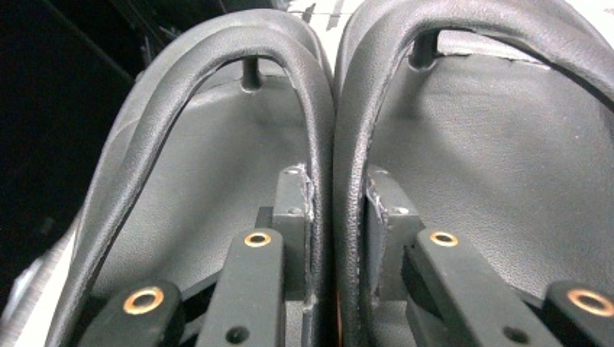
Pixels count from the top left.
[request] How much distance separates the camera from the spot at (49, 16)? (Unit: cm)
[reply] About 78 centimetres from the camera.
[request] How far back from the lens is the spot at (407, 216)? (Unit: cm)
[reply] 8 centimetres, roughly.
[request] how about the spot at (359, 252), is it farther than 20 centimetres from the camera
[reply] No
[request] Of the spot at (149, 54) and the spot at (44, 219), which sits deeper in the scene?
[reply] It's the spot at (149, 54).
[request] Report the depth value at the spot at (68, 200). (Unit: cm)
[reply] 92 centimetres or so.
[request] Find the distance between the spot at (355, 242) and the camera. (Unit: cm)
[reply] Its depth is about 9 centimetres.
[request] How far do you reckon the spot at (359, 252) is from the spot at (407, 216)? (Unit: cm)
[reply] About 2 centimetres apart.
